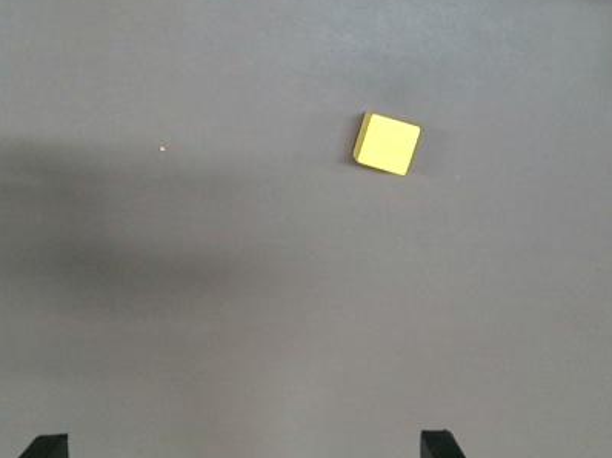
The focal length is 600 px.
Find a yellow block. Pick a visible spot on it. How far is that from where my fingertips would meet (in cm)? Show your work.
Where the fingertips would meet: pixel (245, 443), depth ~ 16.4 cm
Yellow block: pixel (386, 145), depth ~ 57.7 cm
Forward = object depth - fingertip depth = 57.7 - 16.4 = 41.3 cm
Right of the fingertips ~ 10.9 cm
Down from the fingertips ~ -13.9 cm
Straight-line distance = sqrt(forward**2 + right**2 + down**2) = sqrt(41.3**2 + 10.9**2 + (-13.9)**2) = 44.9 cm
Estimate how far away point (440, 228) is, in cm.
64.5
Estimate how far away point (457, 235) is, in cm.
64.7
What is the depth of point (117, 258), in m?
0.657
